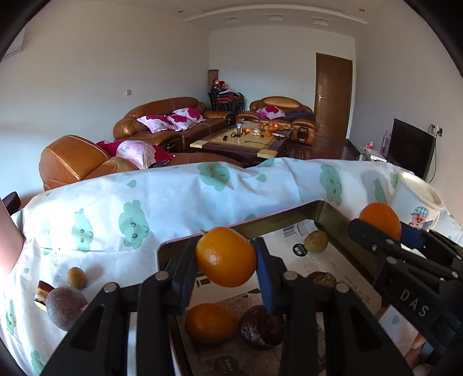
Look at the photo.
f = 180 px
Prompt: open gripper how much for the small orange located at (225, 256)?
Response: about 37mm

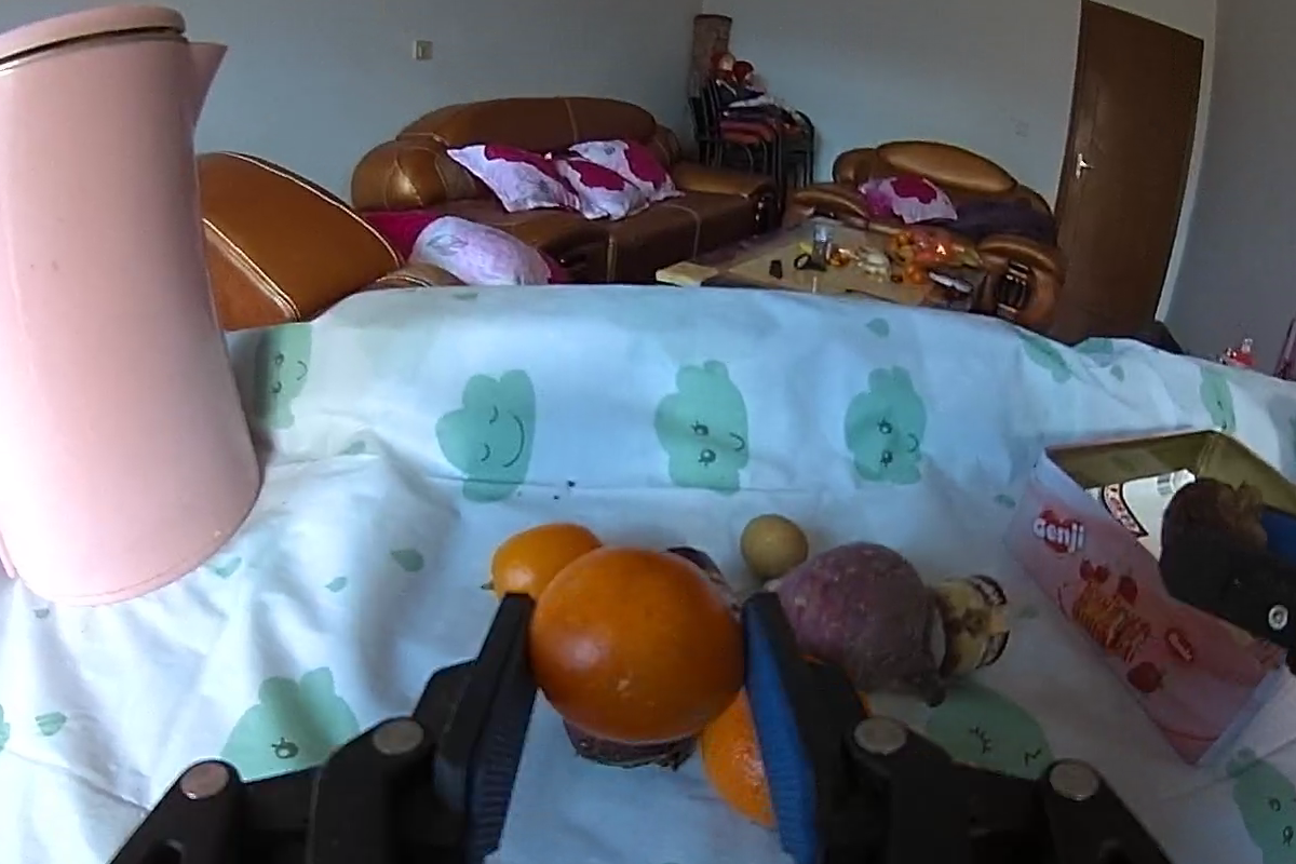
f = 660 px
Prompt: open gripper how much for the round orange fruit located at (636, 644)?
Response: about 35mm

